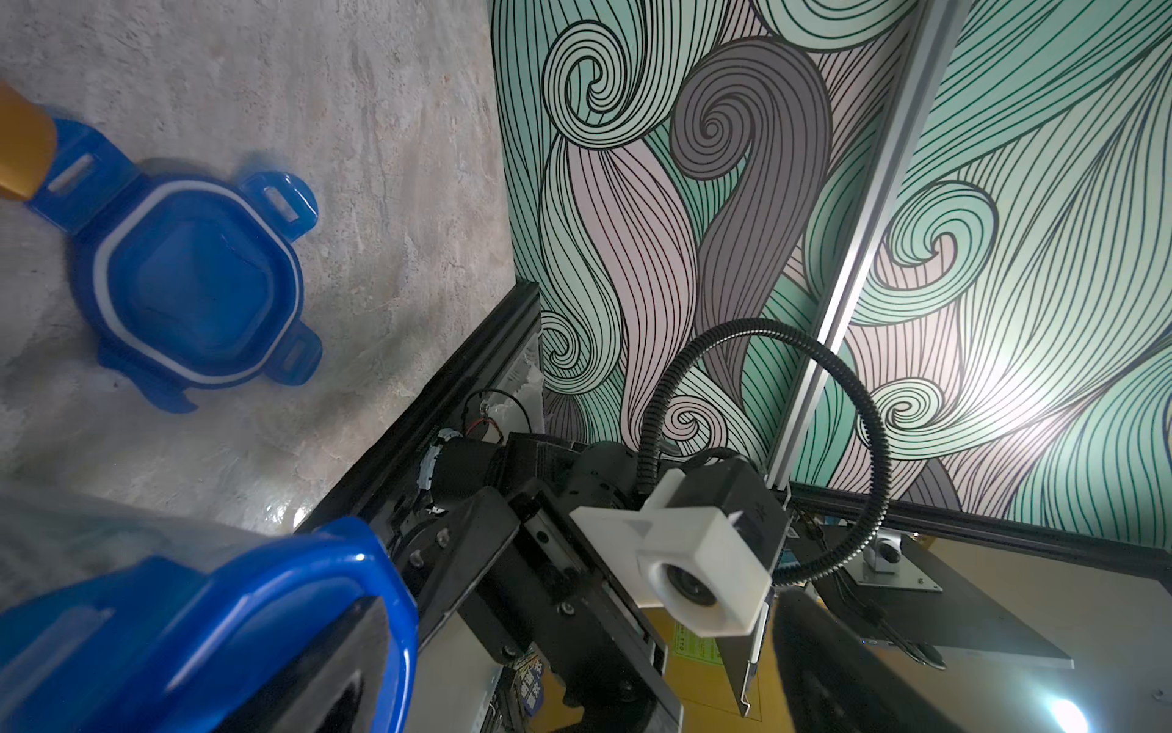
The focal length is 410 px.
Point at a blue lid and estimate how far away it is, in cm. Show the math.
Pixel: (189, 291)
Edge pixels: (146, 395), (199, 177)
Apparent size = √((199 - 146)² + (395 - 177)²) = 224 px
Real size ≈ 8.9 cm
Depth = focal length × real size / apparent size = 410 × 8.9 / 224 = 16.3 cm
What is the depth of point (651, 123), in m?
0.473
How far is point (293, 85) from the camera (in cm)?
21.5
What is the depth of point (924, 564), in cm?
65.1
